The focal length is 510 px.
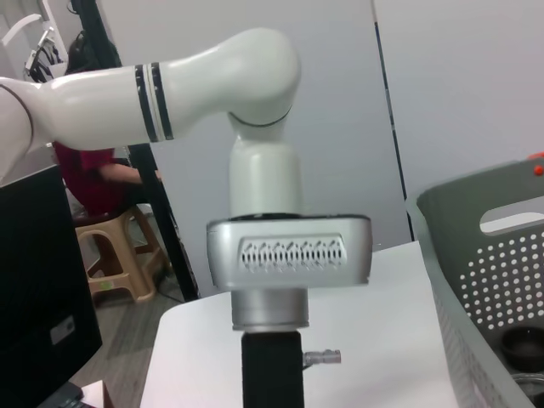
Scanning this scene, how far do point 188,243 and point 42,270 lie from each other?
0.731ft

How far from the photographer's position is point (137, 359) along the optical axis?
1981 mm

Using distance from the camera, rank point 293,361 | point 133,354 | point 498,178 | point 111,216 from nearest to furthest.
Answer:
point 293,361, point 498,178, point 133,354, point 111,216

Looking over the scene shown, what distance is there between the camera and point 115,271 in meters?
2.556

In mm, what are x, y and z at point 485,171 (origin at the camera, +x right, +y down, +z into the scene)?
(183, -32, 455)

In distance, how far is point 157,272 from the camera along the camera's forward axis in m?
2.569

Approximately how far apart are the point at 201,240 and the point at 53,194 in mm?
237

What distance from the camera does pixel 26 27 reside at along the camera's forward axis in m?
3.553

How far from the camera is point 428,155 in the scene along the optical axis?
0.848 metres

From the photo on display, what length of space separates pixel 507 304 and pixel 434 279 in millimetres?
164

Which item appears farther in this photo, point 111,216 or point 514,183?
point 111,216

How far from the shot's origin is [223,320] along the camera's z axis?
703mm

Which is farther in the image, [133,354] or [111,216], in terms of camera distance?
[111,216]

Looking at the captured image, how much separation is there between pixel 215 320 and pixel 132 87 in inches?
15.84

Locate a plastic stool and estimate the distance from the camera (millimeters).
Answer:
[122, 250], 2365 millimeters

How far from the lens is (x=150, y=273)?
2486 mm

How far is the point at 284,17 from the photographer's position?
0.752 m

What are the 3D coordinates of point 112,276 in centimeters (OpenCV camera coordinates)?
(-76.2, 32.1, 240.1)
